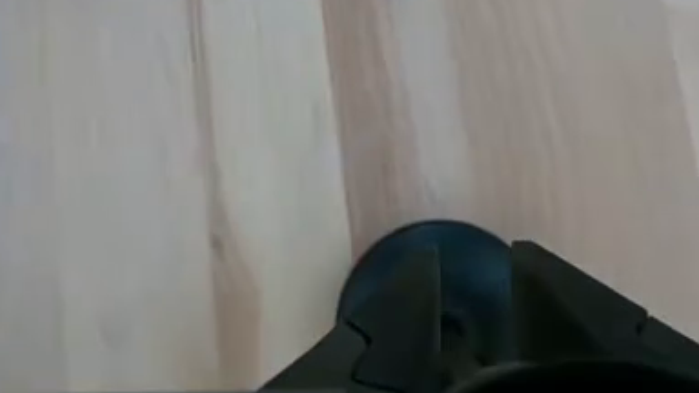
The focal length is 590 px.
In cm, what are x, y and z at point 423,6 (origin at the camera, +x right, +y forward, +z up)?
(2.8, 21.9, 7.2)

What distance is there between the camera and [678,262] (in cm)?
21.7

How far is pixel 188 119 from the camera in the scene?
0.209m

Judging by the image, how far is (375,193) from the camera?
21.2 cm

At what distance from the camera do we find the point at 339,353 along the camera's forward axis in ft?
0.222

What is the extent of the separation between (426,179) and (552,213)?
0.050m

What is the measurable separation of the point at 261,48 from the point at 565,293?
6.35 inches

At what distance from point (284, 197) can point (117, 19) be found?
8.5cm

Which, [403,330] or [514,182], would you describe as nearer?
[403,330]

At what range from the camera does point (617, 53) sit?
0.222m

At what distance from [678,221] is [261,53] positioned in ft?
0.561

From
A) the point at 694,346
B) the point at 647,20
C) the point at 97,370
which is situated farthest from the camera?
the point at 647,20

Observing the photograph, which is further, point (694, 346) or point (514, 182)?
point (514, 182)

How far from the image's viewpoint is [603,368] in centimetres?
6.2

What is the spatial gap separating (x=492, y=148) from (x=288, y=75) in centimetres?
7.9

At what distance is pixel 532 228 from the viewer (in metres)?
0.214

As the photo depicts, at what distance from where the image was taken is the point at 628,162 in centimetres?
21.9

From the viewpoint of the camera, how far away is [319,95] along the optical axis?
0.213 m

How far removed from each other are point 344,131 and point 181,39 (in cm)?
6.6

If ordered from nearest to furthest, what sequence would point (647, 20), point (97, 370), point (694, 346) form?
point (694, 346)
point (97, 370)
point (647, 20)

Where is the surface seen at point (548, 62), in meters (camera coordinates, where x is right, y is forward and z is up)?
(0.078, 0.220, 0.052)

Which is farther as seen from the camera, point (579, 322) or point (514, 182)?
point (514, 182)

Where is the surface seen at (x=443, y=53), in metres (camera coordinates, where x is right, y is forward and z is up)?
(0.036, 0.218, 0.054)
